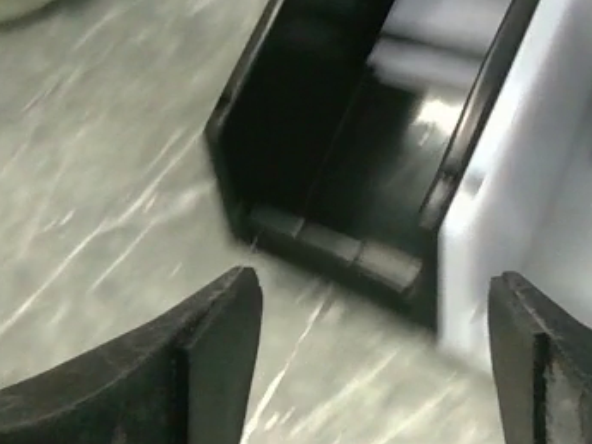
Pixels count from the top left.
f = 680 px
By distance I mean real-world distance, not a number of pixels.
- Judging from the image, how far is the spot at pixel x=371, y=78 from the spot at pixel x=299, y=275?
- approx. 108mm
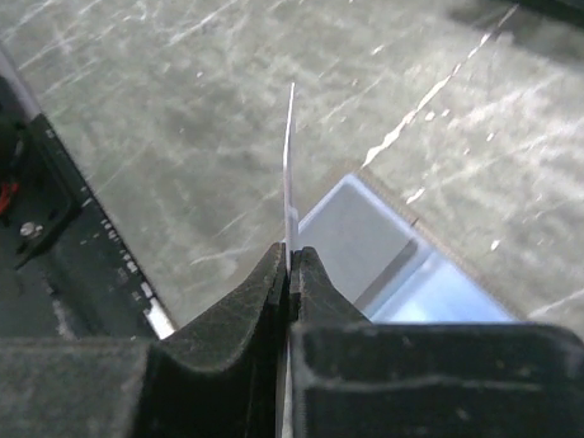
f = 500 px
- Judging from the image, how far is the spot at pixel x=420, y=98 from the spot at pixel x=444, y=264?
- approx. 99mm
